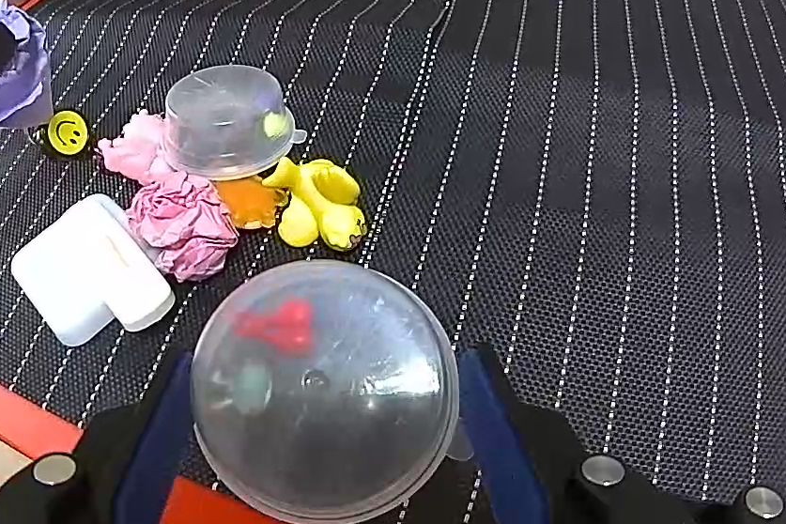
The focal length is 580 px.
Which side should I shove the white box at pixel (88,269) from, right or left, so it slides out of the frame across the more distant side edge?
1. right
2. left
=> 2
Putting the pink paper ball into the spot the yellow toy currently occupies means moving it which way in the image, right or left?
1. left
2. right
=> 2
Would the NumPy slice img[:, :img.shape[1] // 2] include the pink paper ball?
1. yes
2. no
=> 1
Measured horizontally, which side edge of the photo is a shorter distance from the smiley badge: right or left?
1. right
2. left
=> 2
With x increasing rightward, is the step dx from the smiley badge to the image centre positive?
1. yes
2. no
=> 1
